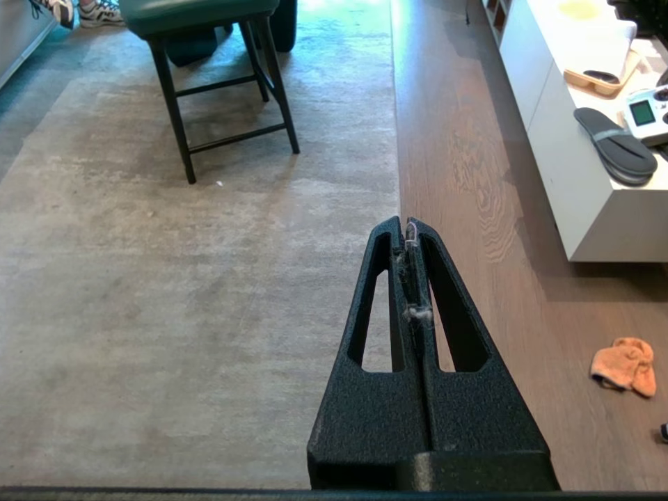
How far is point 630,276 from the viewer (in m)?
1.346

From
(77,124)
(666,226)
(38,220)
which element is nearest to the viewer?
(666,226)

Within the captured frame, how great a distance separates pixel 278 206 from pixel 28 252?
2.675ft

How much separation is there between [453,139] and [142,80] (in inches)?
56.48

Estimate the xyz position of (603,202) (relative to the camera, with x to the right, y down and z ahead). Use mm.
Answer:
(674, -120, 1074)

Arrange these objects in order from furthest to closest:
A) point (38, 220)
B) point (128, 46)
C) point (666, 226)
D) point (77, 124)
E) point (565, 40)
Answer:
point (128, 46) > point (77, 124) > point (38, 220) > point (565, 40) > point (666, 226)

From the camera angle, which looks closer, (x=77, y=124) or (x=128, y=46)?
(x=77, y=124)

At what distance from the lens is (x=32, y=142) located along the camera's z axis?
186.3 centimetres

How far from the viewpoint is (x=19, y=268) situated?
4.825 feet

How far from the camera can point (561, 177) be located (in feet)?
4.323

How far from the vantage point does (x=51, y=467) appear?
43.32 inches

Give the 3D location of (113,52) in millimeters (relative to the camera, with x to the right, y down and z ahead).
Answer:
(-1080, -971, 2281)

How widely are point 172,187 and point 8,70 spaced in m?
0.928

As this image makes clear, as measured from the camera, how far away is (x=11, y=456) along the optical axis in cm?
112.1

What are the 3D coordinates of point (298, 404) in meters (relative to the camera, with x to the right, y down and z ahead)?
(-0.090, 0.400, 1.159)

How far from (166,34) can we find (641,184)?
1293 mm

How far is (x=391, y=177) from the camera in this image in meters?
1.655

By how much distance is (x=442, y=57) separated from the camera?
216.6cm

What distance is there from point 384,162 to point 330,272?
0.545 m

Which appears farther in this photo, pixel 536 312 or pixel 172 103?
pixel 172 103

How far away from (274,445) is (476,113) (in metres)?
1.519

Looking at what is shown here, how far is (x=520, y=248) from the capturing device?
143.2 cm

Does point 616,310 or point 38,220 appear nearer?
point 616,310
